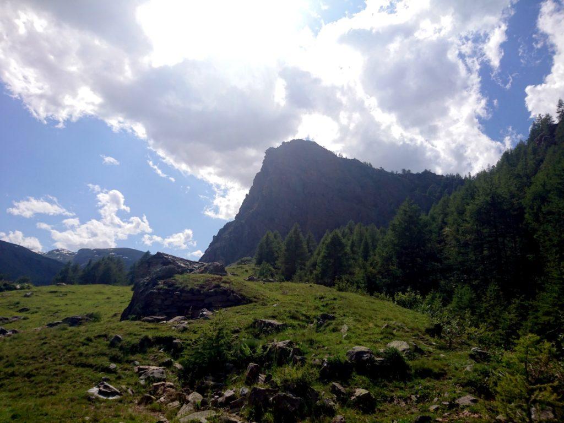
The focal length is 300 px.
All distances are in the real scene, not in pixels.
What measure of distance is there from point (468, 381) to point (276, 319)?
13729 millimetres

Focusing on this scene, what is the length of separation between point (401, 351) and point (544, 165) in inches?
3672

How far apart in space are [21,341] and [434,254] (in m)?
56.9

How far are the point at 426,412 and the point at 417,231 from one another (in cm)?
4707

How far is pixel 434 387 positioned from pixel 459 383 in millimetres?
989

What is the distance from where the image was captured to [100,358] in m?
17.8

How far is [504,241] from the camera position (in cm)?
4781

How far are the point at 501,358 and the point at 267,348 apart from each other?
429 inches

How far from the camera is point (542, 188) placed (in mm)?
49250

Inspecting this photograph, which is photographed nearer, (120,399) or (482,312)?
(120,399)

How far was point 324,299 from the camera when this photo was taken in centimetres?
2898

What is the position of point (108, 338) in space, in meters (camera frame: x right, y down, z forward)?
(-12.05, 8.83, 20.53)

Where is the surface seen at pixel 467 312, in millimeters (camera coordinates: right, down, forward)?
(14678, 7937, 23297)

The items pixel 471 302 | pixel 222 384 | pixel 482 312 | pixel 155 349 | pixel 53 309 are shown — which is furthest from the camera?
pixel 53 309

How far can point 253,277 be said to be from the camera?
47.0 meters

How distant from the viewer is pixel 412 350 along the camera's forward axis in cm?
1520

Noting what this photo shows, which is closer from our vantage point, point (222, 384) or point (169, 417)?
point (169, 417)

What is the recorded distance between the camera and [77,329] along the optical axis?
73.3ft

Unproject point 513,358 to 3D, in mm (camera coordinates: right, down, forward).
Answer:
(7329, 4662, 9336)

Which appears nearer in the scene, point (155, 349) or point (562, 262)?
point (155, 349)

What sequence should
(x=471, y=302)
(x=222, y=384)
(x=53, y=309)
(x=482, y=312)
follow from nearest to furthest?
(x=222, y=384) < (x=482, y=312) < (x=471, y=302) < (x=53, y=309)

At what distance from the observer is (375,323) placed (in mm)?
21047

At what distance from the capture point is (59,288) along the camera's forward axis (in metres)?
61.8
